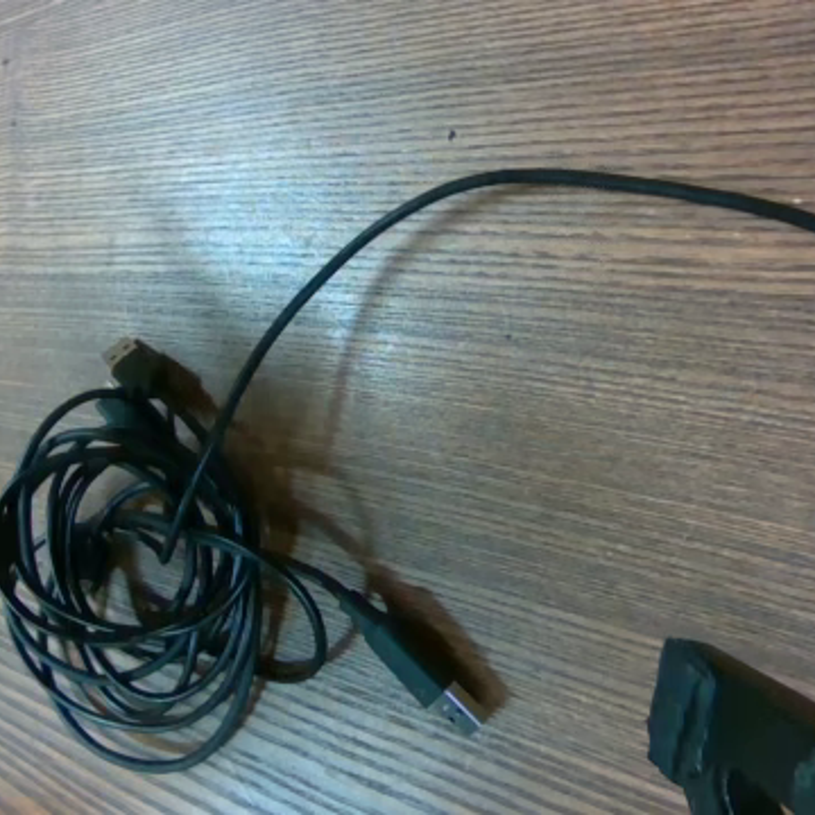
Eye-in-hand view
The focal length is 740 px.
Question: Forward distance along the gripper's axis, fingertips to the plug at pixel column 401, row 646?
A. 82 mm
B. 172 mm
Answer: A

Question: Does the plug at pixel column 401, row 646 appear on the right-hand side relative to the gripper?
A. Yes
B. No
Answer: A

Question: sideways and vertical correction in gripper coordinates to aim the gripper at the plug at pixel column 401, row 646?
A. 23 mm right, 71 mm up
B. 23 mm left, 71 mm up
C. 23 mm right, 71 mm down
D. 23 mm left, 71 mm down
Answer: C

